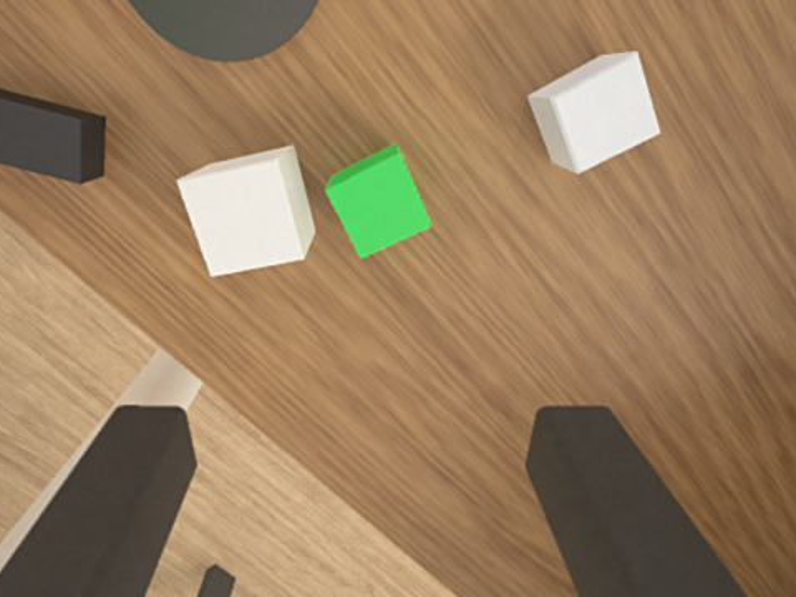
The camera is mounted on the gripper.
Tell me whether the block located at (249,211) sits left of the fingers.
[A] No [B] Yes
B
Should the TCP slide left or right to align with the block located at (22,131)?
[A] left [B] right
A
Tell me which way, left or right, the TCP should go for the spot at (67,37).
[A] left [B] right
A
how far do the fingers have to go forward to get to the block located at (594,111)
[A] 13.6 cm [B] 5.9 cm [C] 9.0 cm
A
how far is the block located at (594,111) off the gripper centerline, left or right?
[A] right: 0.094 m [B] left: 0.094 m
A
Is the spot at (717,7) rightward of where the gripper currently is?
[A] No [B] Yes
B
